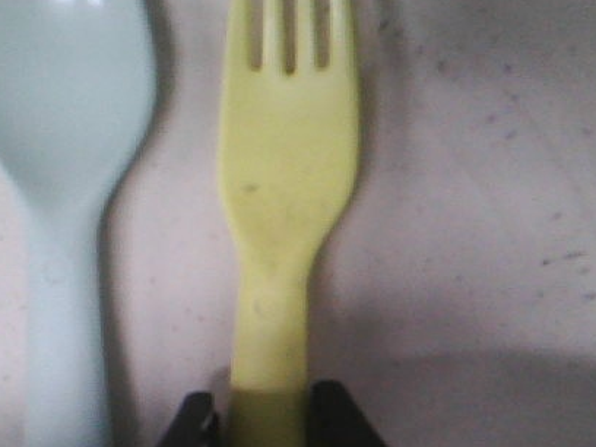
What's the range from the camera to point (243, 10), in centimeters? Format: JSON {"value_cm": 13}
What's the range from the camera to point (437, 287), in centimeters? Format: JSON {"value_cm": 13}
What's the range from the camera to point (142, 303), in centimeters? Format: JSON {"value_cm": 13}
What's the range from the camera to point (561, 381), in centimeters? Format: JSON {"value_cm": 13}
